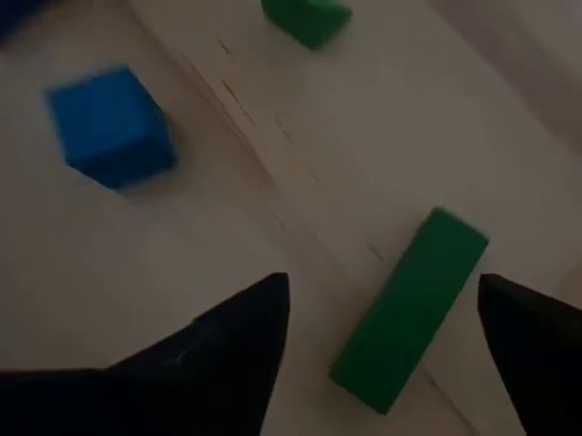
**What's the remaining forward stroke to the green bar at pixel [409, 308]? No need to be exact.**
The green bar at pixel [409, 308] lies ahead of the gripper tips, along the gripper axis, by 3 centimeters.

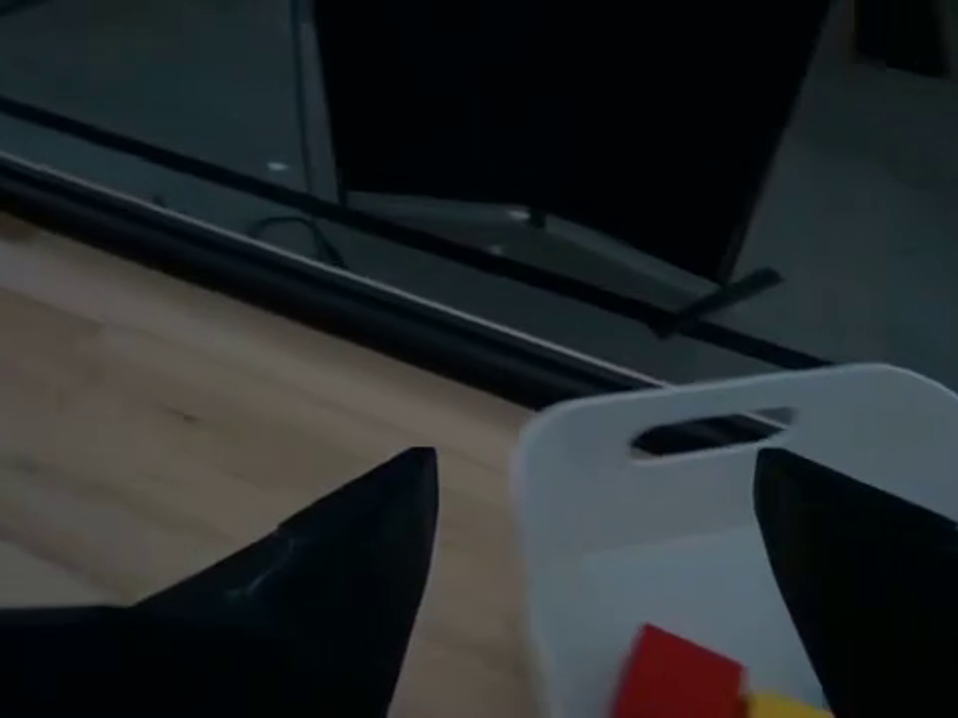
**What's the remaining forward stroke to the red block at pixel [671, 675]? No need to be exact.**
The red block at pixel [671, 675] lies ahead of the gripper tips, along the gripper axis, by 4 centimeters.

